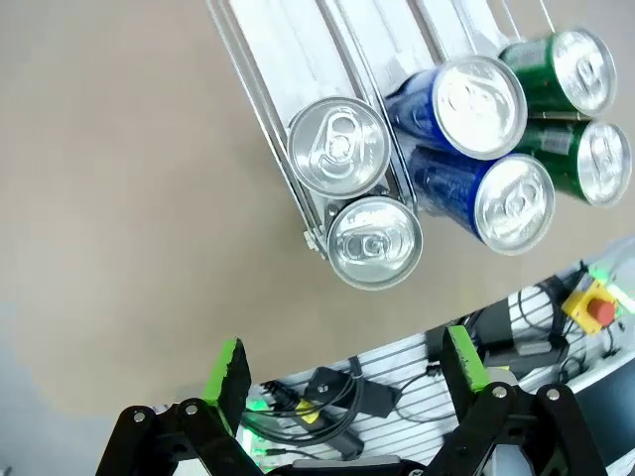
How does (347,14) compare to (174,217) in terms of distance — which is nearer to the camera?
(347,14)

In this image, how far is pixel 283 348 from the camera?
1.185ft

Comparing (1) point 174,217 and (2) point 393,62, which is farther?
(1) point 174,217

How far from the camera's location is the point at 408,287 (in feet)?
1.119

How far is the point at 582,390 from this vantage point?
52.2 centimetres

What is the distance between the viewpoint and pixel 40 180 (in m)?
0.290

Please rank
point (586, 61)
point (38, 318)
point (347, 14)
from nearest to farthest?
point (586, 61) < point (347, 14) < point (38, 318)

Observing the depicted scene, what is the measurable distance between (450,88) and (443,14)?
0.168 metres

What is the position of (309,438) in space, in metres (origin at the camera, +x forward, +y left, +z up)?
(0.561, 0.025, -0.317)

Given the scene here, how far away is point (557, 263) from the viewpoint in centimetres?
33.8

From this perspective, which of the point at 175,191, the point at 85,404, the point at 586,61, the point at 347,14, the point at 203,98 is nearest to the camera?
the point at 586,61

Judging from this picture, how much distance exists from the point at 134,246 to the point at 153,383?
172 mm

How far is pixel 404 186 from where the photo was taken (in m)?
0.290

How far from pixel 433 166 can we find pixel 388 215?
0.241ft

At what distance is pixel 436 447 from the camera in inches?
24.36

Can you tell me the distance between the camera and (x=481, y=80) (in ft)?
0.490

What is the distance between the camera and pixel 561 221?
1.059 ft

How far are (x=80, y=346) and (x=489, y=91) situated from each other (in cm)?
47.2

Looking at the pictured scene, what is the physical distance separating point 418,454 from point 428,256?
499mm

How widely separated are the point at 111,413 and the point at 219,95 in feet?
1.382

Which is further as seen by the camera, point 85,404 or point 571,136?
point 85,404

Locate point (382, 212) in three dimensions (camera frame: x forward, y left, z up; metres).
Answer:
(0.185, -0.031, 0.022)

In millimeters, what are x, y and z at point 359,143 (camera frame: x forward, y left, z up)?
(171, -18, 55)
